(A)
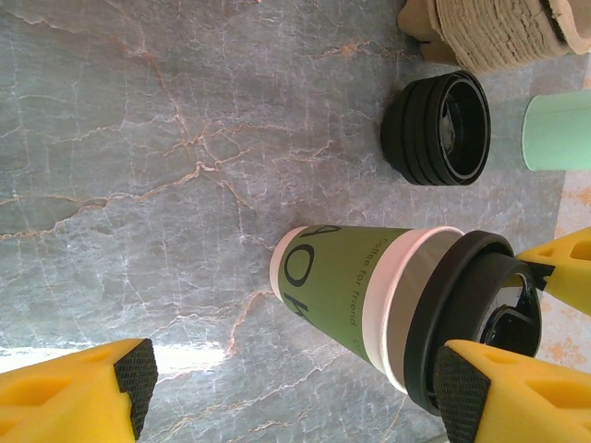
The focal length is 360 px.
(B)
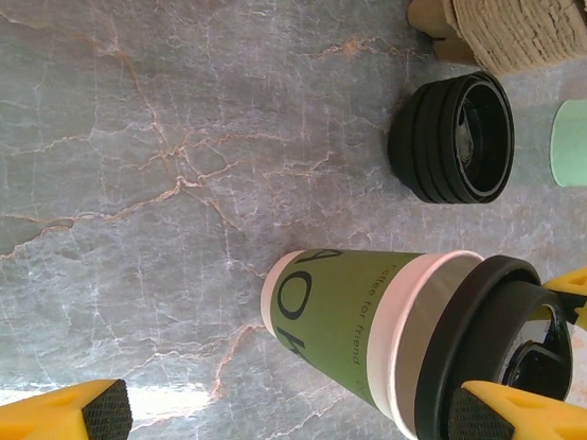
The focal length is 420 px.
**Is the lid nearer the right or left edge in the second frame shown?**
Right

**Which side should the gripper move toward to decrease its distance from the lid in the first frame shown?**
Right

